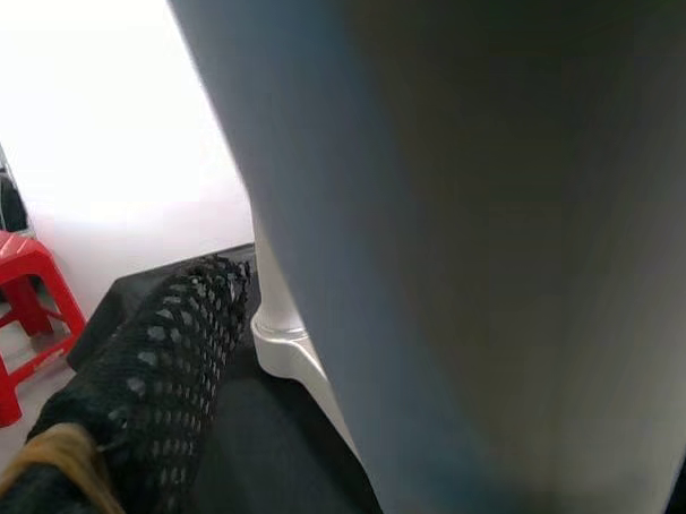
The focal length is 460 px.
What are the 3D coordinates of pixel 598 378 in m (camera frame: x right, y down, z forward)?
(0.037, 0.018, 0.066)

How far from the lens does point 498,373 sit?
6.7 centimetres

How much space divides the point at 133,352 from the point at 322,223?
0.03 meters

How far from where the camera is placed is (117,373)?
5.9 cm

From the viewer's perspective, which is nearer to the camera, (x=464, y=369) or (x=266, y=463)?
(x=464, y=369)

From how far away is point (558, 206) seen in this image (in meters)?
0.06

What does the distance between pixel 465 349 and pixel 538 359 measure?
11mm

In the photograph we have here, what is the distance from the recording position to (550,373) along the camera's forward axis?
0.07m

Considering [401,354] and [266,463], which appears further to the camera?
[266,463]

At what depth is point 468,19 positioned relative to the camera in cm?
4.7

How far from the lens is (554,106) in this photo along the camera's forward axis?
5.0 centimetres

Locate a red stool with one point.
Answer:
[15, 279]

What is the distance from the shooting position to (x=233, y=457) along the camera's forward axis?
0.836 ft

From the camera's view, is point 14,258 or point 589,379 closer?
point 589,379

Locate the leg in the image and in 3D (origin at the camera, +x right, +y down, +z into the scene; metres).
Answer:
[491, 267], at (0.019, 0.001, 0.058)

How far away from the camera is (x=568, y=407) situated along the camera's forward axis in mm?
68

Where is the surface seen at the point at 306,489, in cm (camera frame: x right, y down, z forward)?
(-1.9, 12.0, 23.6)

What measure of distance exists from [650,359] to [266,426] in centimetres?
24.4
